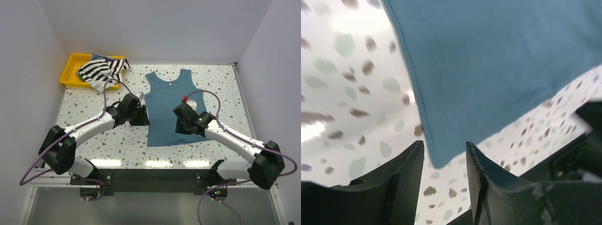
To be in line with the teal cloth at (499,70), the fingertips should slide 7.2 cm to the right.
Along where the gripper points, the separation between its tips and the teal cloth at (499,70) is 13.6 cm.
